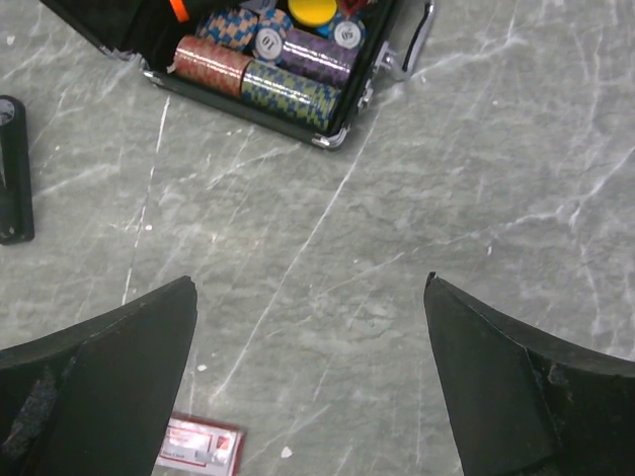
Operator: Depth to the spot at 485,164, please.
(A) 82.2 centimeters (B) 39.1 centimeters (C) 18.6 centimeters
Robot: (B)
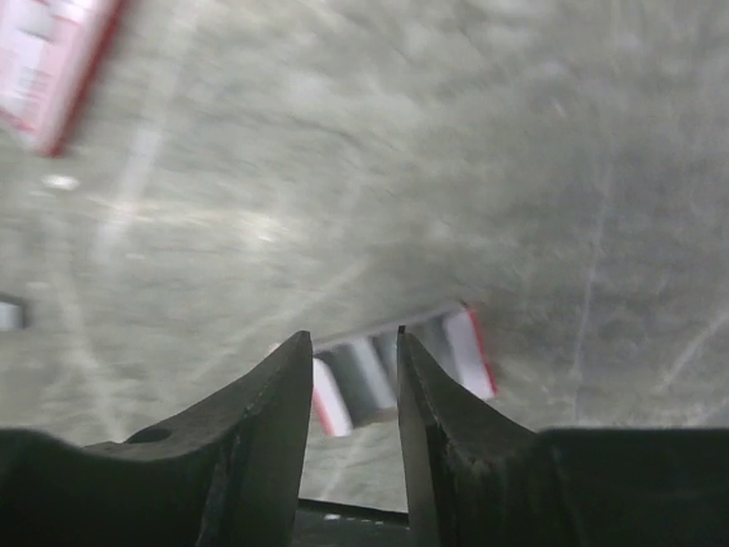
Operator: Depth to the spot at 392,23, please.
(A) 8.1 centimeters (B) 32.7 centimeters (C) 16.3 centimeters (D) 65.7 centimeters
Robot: (C)
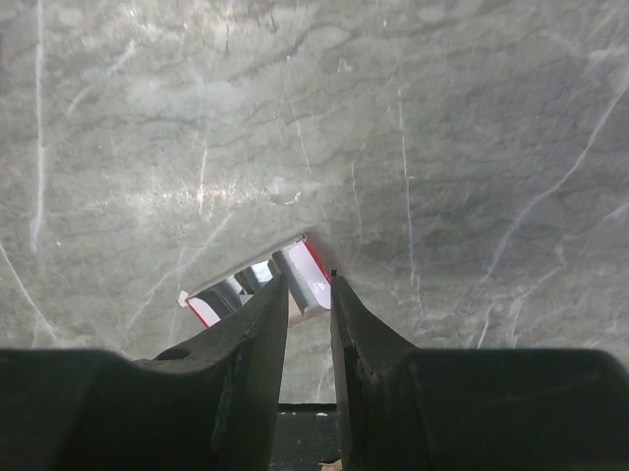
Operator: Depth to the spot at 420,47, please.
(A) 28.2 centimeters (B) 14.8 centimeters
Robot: (B)
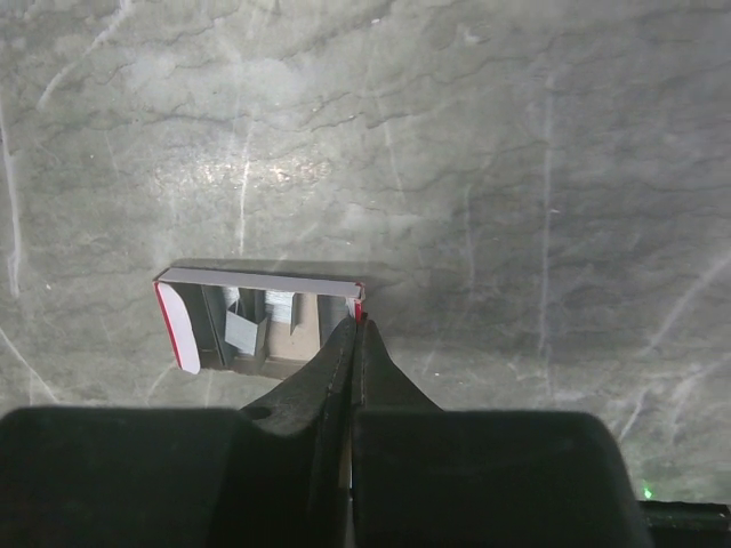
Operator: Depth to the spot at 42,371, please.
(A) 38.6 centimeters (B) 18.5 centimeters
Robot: (B)
